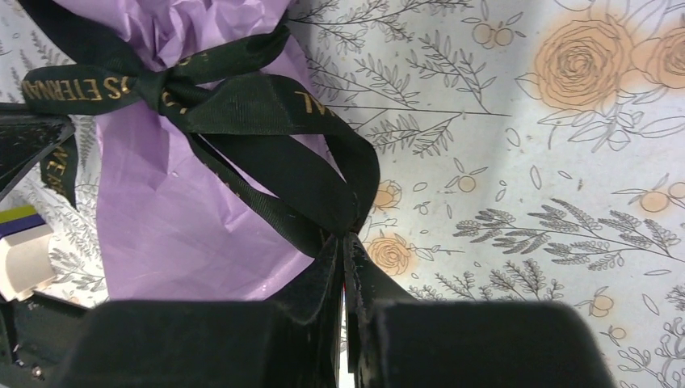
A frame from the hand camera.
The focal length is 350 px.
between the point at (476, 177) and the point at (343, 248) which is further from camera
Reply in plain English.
The point at (476, 177).

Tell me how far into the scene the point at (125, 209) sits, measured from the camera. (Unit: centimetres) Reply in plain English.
Its depth is about 18.3 cm.

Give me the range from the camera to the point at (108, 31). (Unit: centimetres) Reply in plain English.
I'd estimate 16.5 cm.

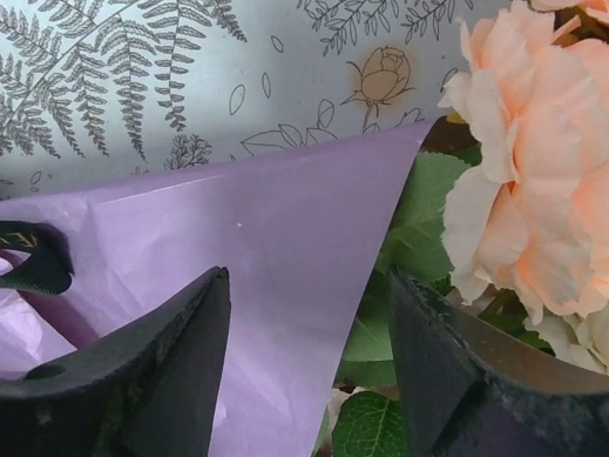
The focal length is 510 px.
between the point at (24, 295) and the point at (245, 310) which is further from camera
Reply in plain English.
The point at (24, 295).

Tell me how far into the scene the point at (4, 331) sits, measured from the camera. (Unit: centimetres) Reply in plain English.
Its depth is about 22.2 cm.

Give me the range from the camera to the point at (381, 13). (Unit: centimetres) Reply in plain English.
I'd estimate 16.5 cm.

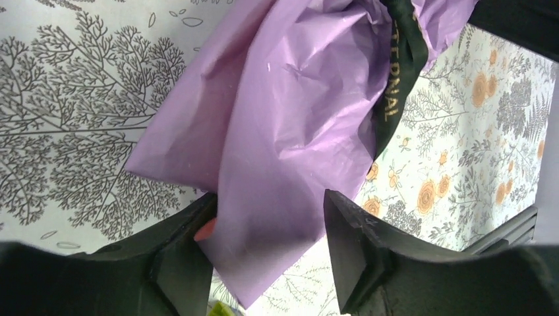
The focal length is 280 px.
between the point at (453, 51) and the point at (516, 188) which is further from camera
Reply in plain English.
The point at (516, 188).

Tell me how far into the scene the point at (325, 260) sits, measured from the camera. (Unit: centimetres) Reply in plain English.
Its depth is about 24.4 cm.

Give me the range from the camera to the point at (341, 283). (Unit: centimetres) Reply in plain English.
I'd estimate 11.1 cm.

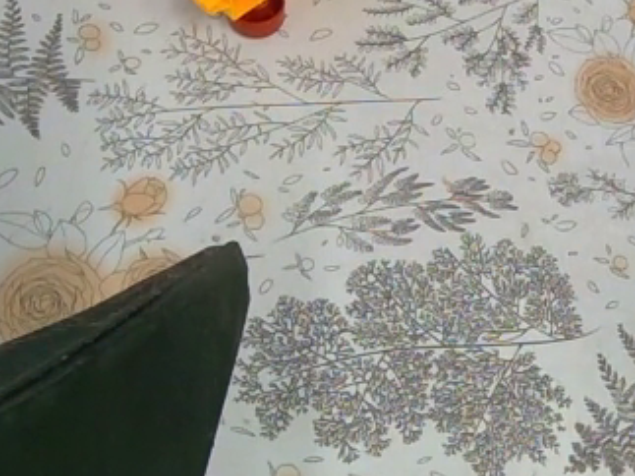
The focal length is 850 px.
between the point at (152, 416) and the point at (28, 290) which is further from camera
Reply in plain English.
The point at (28, 290).

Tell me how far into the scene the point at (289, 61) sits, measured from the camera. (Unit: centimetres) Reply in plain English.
Its depth is about 40.8 cm.

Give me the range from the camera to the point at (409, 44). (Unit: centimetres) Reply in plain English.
I'd estimate 41.4 cm.

